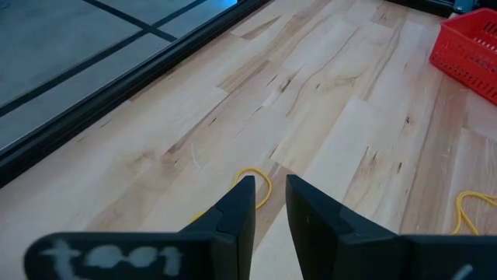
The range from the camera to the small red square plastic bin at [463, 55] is 33.6 cm.
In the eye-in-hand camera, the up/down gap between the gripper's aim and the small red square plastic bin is 5.1 cm up.
